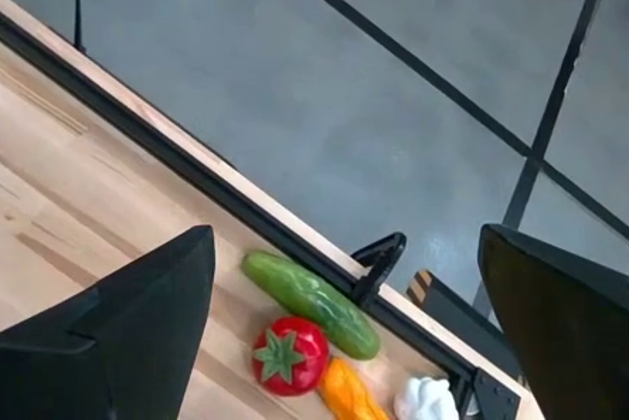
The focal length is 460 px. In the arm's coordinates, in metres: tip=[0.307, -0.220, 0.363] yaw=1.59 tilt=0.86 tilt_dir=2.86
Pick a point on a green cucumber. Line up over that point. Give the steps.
Green cucumber: pixel (310, 300)
Going straight down, the gripper lands at: (193, 348)
Gap right in the image ≈ 0.104 m
Gap up in the image ≈ 0.045 m
Image right, in the arm's axes = (cos(yaw), sin(yaw)) = (cos(1.59), sin(1.59)) = (-0.019, 1.000)
Image up, in the arm's axes = (-sin(yaw), cos(yaw)) = (-1.000, -0.019)
Move = gap right * image right + gap up * image up = 0.104 * (-0.019, 1.000) + 0.045 * (-1.000, -0.019) = (-0.047, 0.103) m
Target = tip + move = (0.307, -0.220) + (-0.047, 0.103) = (0.260, -0.117) m
Length of the move = sqrt((-0.047)^2 + 0.103^2) = 0.113 m
Lined up already (within 0.02 m)? 0.113 >= 0.02, so no
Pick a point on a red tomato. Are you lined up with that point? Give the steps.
Red tomato: pixel (291, 355)
Going straight down, the gripper lands at: (193, 348)
Gap right in the image ≈ 0.077 m
Gap up in the image ≈ -0.006 m
Image right, in the arm's axes = (cos(yaw), sin(yaw)) = (cos(1.59), sin(1.59)) = (-0.019, 1.000)
Image up, in the arm's axes = (-sin(yaw), cos(yaw)) = (-1.000, -0.019)
Move = gap right * image right + gap up * image up = 0.077 * (-0.019, 1.000) + (-0.006) * (-1.000, -0.019) = (0.005, 0.077) m
Target = tip + move = (0.307, -0.220) + (0.005, 0.077) = (0.312, -0.143) m
Length of the move = sqrt(0.005^2 + 0.077^2) = 0.077 m
Lined up (within 0.02 m)? 0.077 >= 0.02, so no
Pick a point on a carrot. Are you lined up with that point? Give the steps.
Carrot: pixel (344, 389)
Going straight down, the gripper lands at: (193, 348)
Gap right in the image ≈ 0.141 m
Gap up in the image ≈ -0.034 m
Image right, in the arm's axes = (cos(yaw), sin(yaw)) = (cos(1.59), sin(1.59)) = (-0.019, 1.000)
Image up, in the arm's axes = (-sin(yaw), cos(yaw)) = (-1.000, -0.019)
Move = gap right * image right + gap up * image up = 0.141 * (-0.019, 1.000) + (-0.034) * (-1.000, -0.019) = (0.031, 0.142) m
Target = tip + move = (0.307, -0.220) + (0.031, 0.142) = (0.338, -0.078) m
Length of the move = sqrt(0.031^2 + 0.142^2) = 0.145 m
Lined up (within 0.02 m)? 0.145 >= 0.02, so no
